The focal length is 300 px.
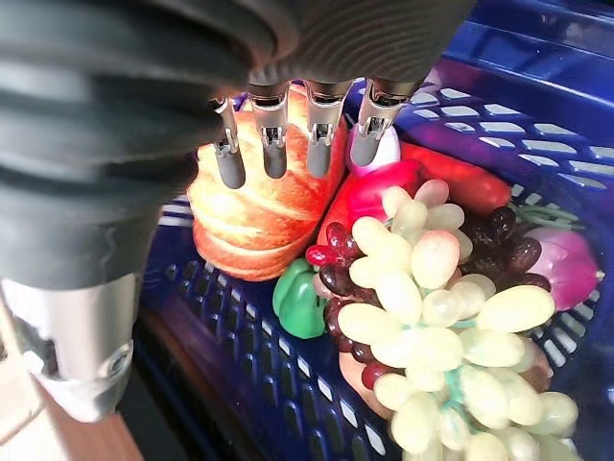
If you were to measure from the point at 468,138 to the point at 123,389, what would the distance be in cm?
26.4

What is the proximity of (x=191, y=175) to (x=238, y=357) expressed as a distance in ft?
0.82

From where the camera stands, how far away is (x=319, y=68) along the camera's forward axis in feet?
0.26

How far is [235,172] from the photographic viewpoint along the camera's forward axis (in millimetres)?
160

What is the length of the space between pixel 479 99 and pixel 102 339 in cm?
22.6

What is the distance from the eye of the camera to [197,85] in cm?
5.0

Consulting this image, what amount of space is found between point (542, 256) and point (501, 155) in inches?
3.54

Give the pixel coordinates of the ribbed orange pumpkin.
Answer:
[254, 216]

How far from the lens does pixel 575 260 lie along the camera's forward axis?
238mm

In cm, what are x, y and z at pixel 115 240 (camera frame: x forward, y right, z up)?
(5.1, -3.0, 0.1)

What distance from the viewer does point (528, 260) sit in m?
0.21

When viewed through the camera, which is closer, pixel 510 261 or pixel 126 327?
pixel 126 327

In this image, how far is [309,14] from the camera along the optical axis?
6.1cm

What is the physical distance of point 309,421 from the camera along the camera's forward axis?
258 millimetres

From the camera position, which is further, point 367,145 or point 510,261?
point 510,261

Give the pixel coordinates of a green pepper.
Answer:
(299,303)

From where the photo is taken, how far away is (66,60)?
37 mm

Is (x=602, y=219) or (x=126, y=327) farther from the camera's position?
(x=602, y=219)

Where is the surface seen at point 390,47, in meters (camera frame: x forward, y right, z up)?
(0.078, 0.025, 0.051)

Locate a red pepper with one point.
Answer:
[384, 187]
